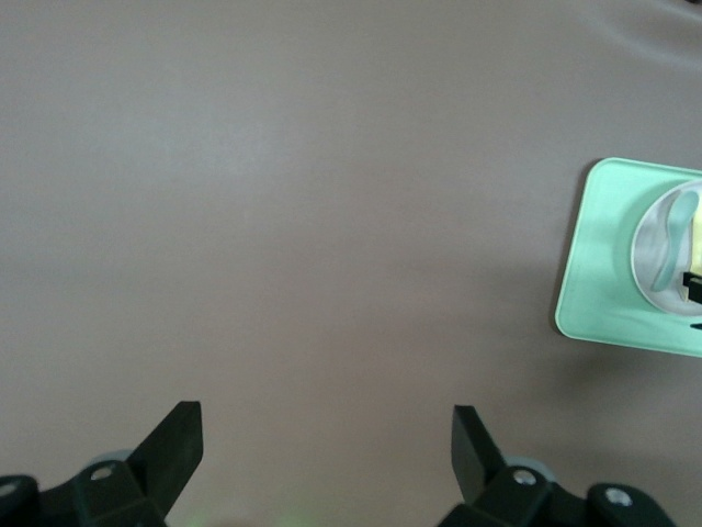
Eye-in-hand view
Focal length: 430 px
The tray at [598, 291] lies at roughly 24.6in from the camera.
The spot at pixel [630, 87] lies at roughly 23.0in from the camera.
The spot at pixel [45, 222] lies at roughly 24.1in from the camera.
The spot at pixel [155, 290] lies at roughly 24.8in from the camera.
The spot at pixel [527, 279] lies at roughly 24.6in from the camera.
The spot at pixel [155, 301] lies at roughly 24.9in from the camera.
